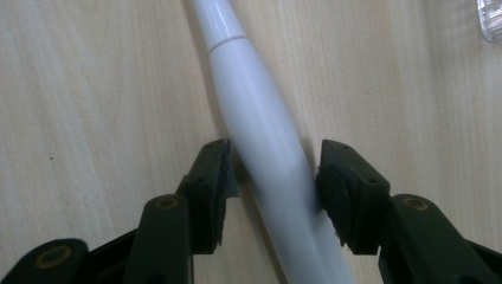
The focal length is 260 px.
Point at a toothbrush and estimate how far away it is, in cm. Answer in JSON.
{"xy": [265, 141], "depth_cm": 8.5}
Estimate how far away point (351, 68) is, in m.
0.116
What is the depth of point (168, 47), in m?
0.107
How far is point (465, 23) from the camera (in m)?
0.120
